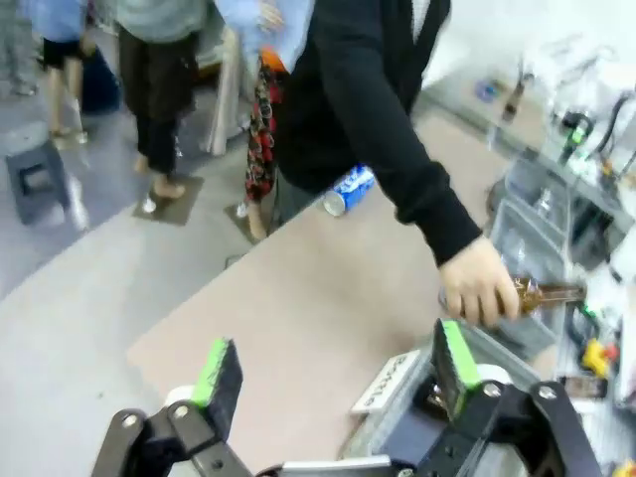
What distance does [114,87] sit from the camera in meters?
2.146

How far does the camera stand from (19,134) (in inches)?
50.28

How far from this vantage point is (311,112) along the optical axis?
0.818 m

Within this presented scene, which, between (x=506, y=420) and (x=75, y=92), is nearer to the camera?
(x=506, y=420)

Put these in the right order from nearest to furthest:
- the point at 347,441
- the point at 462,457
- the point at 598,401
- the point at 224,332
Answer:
the point at 462,457 → the point at 347,441 → the point at 224,332 → the point at 598,401

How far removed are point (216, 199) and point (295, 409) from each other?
1.632 m

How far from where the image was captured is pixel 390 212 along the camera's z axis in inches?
30.19

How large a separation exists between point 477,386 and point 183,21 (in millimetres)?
1351

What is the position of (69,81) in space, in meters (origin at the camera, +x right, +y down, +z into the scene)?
(-1.571, -1.023, 1.716)

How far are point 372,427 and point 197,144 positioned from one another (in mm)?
2160

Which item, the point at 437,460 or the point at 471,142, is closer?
the point at 437,460

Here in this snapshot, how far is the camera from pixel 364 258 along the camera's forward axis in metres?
0.661

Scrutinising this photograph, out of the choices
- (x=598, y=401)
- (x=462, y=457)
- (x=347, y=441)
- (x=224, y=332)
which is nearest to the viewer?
(x=462, y=457)

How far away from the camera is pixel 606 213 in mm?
1665

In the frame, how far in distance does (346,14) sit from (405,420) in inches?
24.17

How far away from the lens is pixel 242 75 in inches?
94.78

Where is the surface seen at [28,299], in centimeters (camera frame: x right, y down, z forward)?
(-131.0, 24.9, 123.6)

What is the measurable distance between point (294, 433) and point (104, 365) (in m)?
1.134

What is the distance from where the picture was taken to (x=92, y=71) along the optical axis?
6.329 ft

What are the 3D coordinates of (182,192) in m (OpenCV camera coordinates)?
(-0.752, -0.288, 1.884)

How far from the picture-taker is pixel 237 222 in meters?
1.848

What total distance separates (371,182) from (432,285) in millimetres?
256

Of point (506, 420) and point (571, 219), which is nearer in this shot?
point (506, 420)
